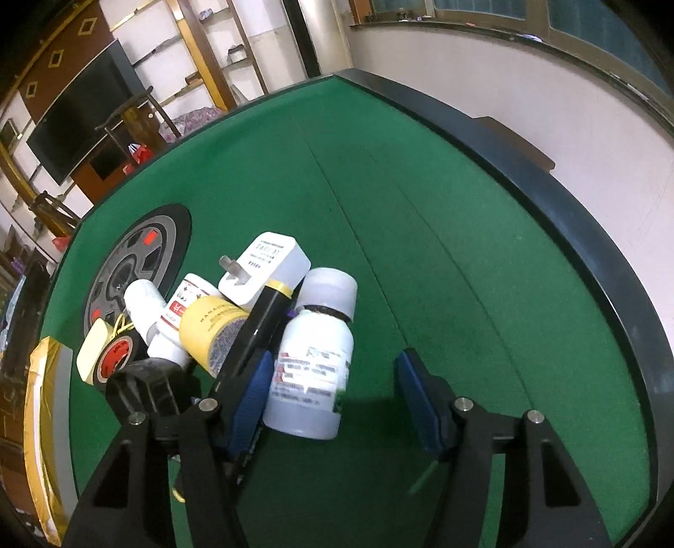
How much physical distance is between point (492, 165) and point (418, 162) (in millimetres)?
66

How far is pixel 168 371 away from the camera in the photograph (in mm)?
109

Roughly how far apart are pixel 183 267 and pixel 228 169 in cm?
14.7

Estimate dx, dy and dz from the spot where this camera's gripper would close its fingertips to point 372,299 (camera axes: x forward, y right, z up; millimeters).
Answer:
(15, 19, 28)

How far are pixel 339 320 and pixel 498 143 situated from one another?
9.04 inches

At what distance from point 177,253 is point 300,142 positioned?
0.180m

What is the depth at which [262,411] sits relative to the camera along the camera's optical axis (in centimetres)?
9.6

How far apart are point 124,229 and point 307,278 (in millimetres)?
347

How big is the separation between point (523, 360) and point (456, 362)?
4.0cm

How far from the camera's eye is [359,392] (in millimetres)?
118

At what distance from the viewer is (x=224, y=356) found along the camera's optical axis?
112mm

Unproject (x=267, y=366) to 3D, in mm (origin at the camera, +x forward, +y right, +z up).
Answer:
(100, -28, -34)

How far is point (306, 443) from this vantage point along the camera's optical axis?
109 mm

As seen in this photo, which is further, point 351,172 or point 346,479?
point 351,172

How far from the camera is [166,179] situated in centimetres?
33.1

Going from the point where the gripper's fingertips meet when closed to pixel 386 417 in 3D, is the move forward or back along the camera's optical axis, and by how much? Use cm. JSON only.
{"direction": "back", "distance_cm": 2.1}

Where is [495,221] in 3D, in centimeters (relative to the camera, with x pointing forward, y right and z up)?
(15.3, 11.1, 4.4)

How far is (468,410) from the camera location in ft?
0.223

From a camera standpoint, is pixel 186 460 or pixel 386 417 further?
pixel 386 417

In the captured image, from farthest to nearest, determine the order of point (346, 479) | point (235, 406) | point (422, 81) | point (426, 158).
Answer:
point (422, 81), point (426, 158), point (346, 479), point (235, 406)

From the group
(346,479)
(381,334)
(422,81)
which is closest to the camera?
(346,479)

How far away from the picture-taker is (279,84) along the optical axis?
61.12 inches

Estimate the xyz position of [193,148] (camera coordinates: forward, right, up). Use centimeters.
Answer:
(37.4, -26.2, 24.8)

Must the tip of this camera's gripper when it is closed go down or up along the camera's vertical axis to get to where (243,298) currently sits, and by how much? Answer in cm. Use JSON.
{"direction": "up", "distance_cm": 2.9}

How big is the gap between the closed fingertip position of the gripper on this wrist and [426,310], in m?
0.053

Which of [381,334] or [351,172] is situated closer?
[381,334]

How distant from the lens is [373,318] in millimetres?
138
